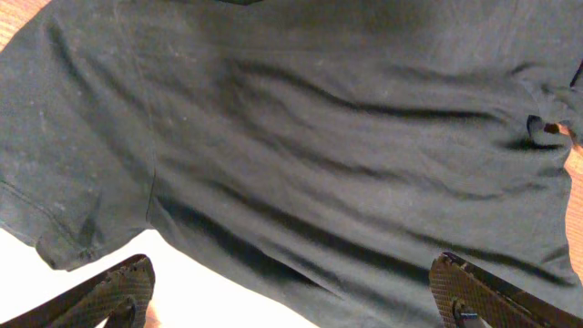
fingertips → the black cloth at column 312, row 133: 6.0 inches
